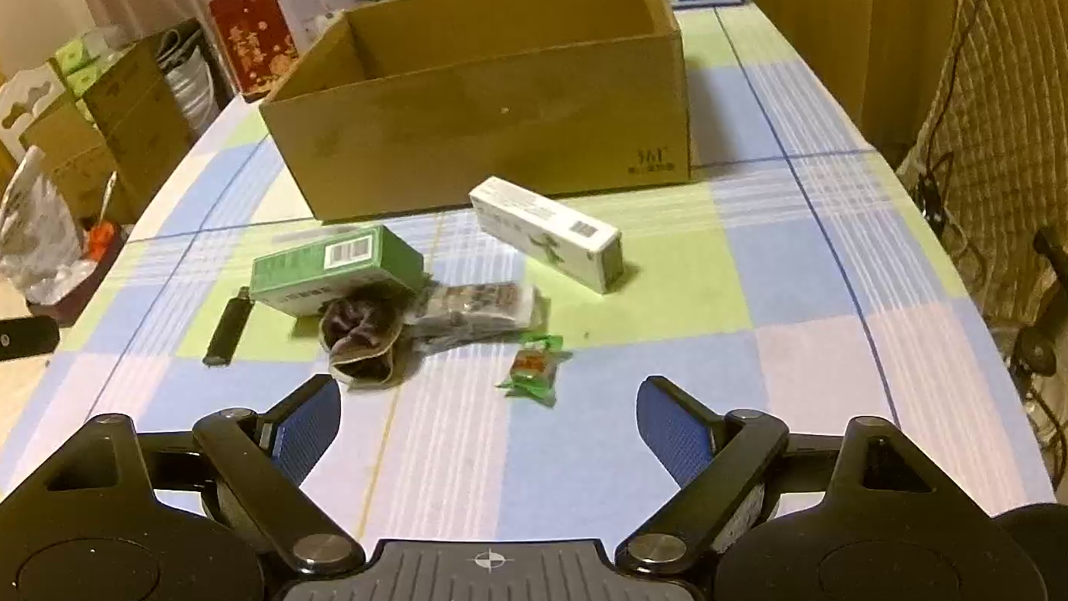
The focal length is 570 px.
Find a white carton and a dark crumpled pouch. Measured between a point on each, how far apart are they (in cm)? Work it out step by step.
White carton: at (548, 233), depth ≈ 37.5 cm
Dark crumpled pouch: at (361, 338), depth ≈ 33.8 cm
Gap across the image ≈ 13.3 cm
Depth gap = 37.5 - 33.8 = 3.7 cm
Total distance = sqrt(gap across the image^2 + depth gap^2) = sqrt(13.3^2 + 3.7^2) = 13.8 cm
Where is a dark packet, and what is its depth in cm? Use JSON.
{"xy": [483, 308], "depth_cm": 35.3}
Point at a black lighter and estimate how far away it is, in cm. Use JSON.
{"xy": [228, 323], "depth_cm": 42.6}
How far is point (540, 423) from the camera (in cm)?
30.7
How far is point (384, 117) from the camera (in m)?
0.42
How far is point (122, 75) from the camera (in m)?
1.18
